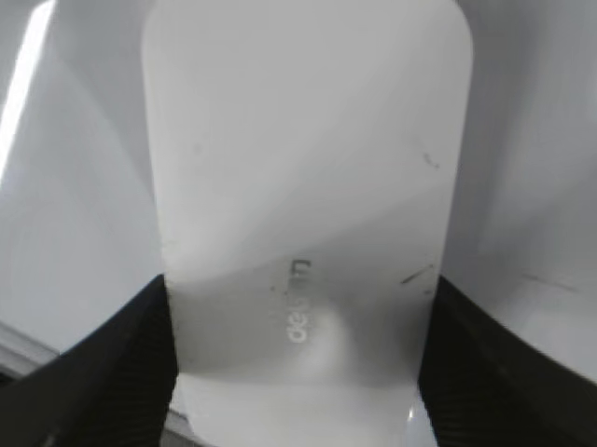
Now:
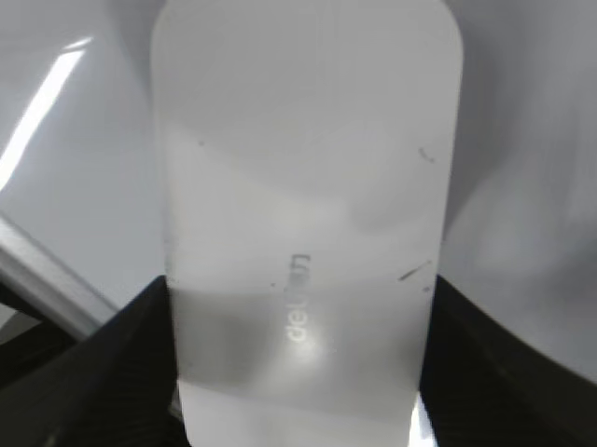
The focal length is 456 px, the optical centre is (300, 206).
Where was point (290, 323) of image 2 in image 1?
moved
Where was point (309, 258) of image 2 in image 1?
moved
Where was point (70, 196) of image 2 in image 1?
out of view
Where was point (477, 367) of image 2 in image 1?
on the gripper
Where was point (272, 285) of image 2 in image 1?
moved
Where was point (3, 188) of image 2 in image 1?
out of view
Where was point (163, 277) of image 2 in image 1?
on the gripper
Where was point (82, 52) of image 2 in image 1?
out of view
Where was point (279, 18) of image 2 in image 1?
out of view
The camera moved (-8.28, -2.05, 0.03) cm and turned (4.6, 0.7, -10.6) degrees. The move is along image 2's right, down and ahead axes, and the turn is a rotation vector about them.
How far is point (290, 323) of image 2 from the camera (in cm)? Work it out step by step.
Same point in image 1: it moved, so can't triangulate
Depth ≈ 10.2 cm
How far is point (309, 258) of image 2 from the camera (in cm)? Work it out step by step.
Same point in image 1: it moved, so can't triangulate
Depth ≈ 9.6 cm
